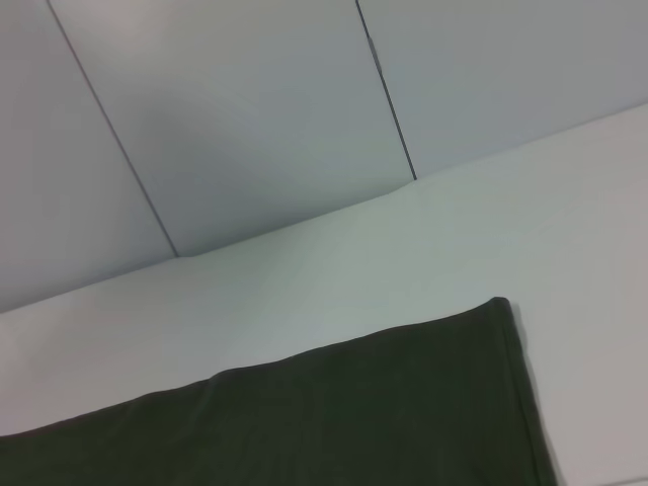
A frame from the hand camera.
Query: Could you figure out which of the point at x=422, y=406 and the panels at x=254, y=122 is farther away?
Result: the panels at x=254, y=122
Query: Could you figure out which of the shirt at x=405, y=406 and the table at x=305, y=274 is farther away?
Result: the table
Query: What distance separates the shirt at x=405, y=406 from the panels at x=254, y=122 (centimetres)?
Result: roughly 52.2 centimetres
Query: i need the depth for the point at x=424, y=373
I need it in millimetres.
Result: roughly 442 millimetres
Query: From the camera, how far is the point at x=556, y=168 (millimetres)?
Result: roughly 715 millimetres
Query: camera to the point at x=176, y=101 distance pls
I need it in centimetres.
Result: roughly 84.2 centimetres
